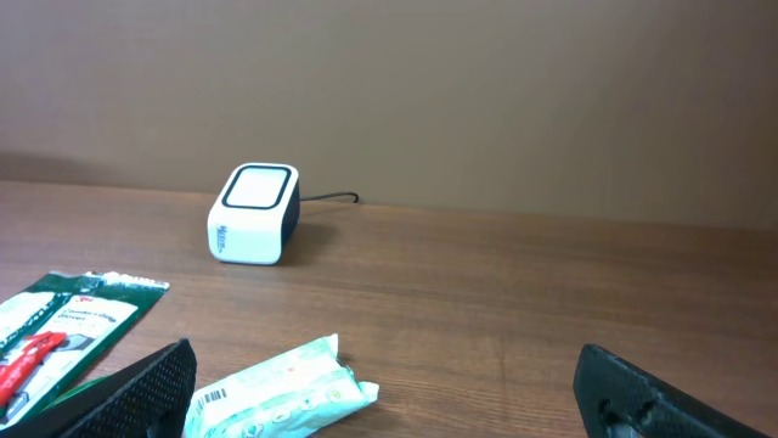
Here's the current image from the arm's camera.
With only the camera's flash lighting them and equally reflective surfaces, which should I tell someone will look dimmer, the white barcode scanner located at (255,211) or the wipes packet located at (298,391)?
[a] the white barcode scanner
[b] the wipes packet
[a] the white barcode scanner
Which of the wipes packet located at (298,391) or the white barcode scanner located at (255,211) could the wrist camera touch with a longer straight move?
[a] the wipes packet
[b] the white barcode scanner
[b] the white barcode scanner
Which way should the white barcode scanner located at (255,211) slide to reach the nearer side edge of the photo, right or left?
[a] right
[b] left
[b] left
